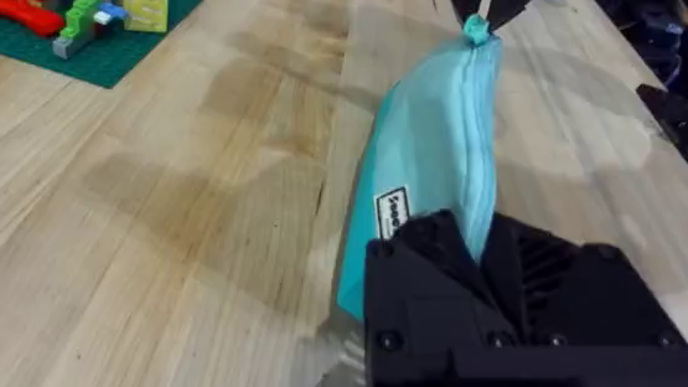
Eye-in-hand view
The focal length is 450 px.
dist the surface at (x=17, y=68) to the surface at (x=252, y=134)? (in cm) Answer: Approximately 14.8cm.
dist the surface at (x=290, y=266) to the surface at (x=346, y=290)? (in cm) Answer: Approximately 3.7cm.
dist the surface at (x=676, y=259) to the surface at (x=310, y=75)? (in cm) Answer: Approximately 32.5cm.
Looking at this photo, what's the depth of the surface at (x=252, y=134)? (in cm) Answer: Approximately 30.6cm.
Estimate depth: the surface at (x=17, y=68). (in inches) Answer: Approximately 11.3in.
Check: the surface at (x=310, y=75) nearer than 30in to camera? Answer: Yes.
